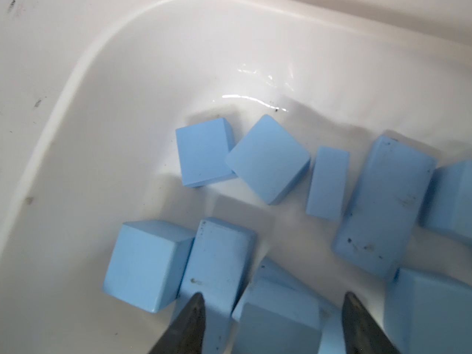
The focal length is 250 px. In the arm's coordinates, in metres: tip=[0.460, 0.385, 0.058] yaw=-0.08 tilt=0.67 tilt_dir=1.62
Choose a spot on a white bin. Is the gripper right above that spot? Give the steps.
White bin: pixel (35, 175)
Spot straight below the gripper: (275, 305)
Error right in the picture ≈ -0.086 m
Error up in the picture ≈ 0.044 m
Picture right, in the arm's axes = (cos(yaw), sin(yaw)) = (cos(-0.08), sin(-0.08)) = (0.997, -0.080)
Picture up, in the arm's axes = (-sin(yaw), cos(yaw)) = (0.080, 0.997)
Move = error right · picture right + error up · picture up = -0.086 · (0.997, -0.080) + 0.044 · (0.080, 0.997) = (-0.082, 0.051) m
Target = tip + move = (0.460, 0.385) + (-0.082, 0.051) = (0.378, 0.436) m
Length of the move = √((-0.082)² + 0.051²) = 0.097 m
Lined up (within 0.02 m)? 0.097 ≥ 0.02, so no
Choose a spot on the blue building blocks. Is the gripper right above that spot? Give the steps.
Blue building blocks: pixel (382, 205)
Spot straight below the gripper: (275, 305)
Error right in the picture ≈ 0.049 m
Error up in the picture ≈ 0.036 m
Picture right, in the arm's axes = (cos(yaw), sin(yaw)) = (cos(-0.08), sin(-0.08)) = (0.997, -0.080)
Picture up, in the arm's axes = (-sin(yaw), cos(yaw)) = (0.080, 0.997)
Move = error right · picture right + error up · picture up = 0.049 · (0.997, -0.080) + 0.036 · (0.080, 0.997) = (0.052, 0.032) m
Target = tip + move = (0.460, 0.385) + (0.052, 0.032) = (0.512, 0.417) m
Length of the move = √(0.052² + 0.032²) = 0.061 m
Lined up (within 0.02 m)? 0.061 ≥ 0.02, so no
